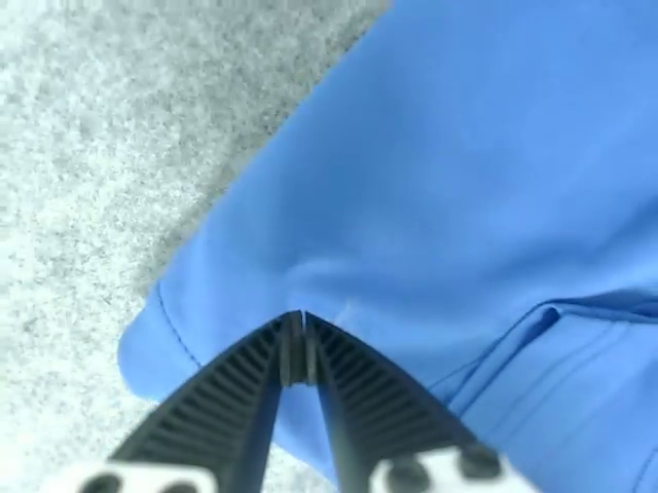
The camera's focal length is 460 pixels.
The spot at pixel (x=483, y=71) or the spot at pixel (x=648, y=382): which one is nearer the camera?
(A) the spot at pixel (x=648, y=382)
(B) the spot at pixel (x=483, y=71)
(B) the spot at pixel (x=483, y=71)
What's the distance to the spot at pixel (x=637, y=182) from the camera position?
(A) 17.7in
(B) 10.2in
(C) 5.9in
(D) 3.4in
(C) 5.9in
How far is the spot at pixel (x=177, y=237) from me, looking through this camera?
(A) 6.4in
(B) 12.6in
(A) 6.4in
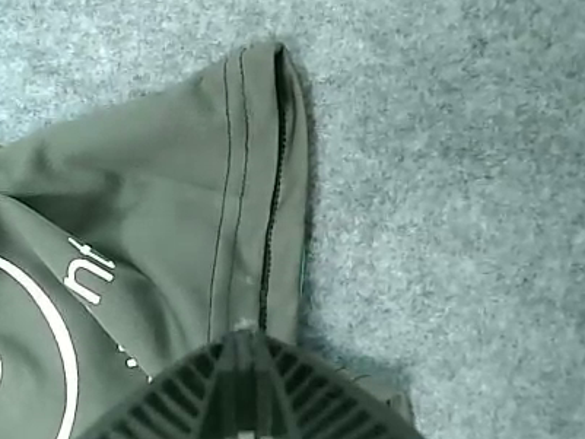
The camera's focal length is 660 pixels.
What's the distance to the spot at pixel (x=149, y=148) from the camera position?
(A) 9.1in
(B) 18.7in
(A) 9.1in
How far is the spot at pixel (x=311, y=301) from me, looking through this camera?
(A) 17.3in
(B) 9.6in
(B) 9.6in
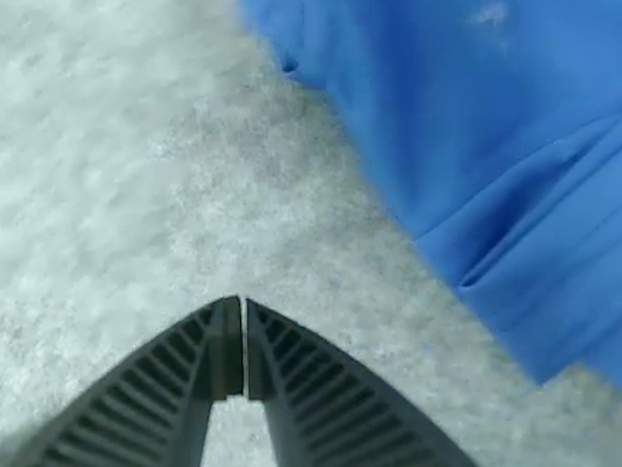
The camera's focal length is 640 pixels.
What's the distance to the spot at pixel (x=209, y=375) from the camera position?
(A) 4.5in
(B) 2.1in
(A) 4.5in
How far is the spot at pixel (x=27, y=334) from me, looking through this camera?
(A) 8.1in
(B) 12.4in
(A) 8.1in
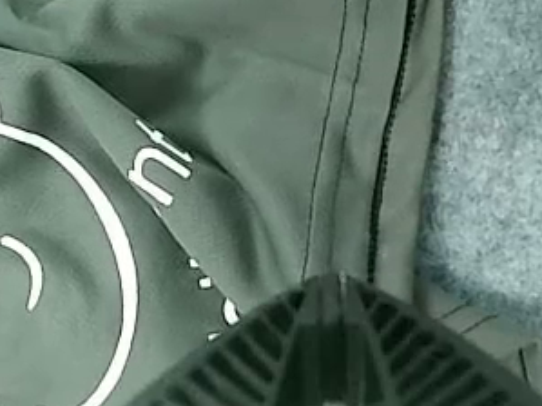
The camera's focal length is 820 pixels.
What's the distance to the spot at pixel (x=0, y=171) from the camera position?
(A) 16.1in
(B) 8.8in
(B) 8.8in
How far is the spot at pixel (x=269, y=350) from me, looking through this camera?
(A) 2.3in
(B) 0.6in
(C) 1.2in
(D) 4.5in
(D) 4.5in
